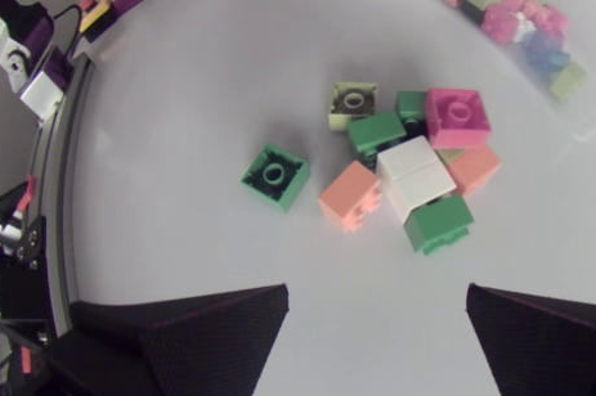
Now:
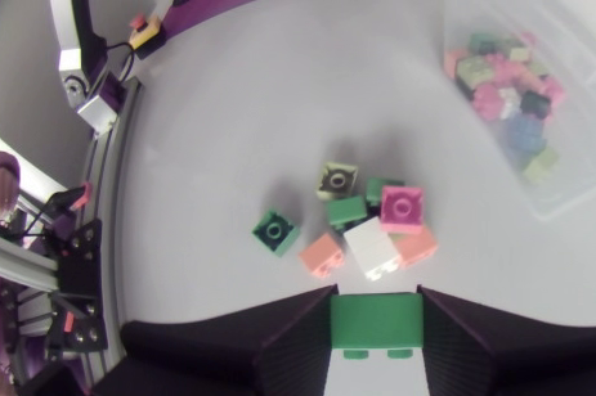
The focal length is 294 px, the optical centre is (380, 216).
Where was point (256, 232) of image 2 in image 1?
[248, 179]
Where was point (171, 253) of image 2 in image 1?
[137, 239]
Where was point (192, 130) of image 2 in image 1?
[153, 89]
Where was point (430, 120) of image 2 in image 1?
[441, 43]
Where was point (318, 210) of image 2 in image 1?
[331, 145]
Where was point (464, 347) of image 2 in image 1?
on the gripper
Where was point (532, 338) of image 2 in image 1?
on the gripper
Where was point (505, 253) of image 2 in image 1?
[557, 175]
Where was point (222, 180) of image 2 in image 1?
[194, 133]
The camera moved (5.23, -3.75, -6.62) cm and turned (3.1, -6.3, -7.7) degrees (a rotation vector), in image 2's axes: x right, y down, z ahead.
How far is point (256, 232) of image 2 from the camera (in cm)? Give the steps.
Same point in image 1: (248, 179)
Lens distortion: too large to triangulate
Depth by eye ~ 24.8 cm
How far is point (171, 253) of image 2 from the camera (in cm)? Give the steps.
Same point in image 1: (137, 239)
Lens distortion: too large to triangulate
Depth by eye ~ 26.0 cm
